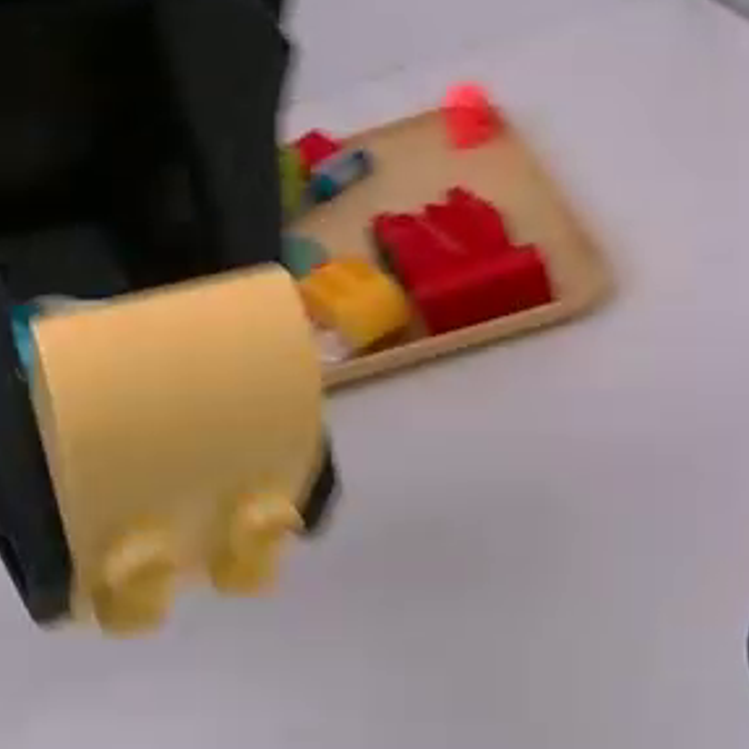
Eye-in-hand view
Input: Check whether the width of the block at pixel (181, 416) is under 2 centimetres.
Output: No
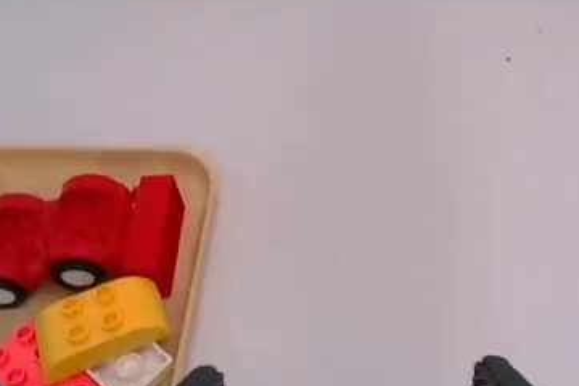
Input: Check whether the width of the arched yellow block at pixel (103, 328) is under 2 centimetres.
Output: No
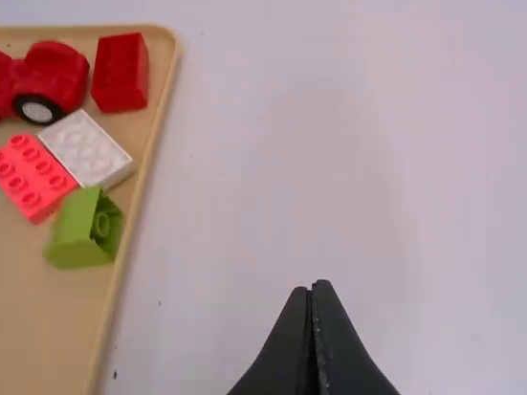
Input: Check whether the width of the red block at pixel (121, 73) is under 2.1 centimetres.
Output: No
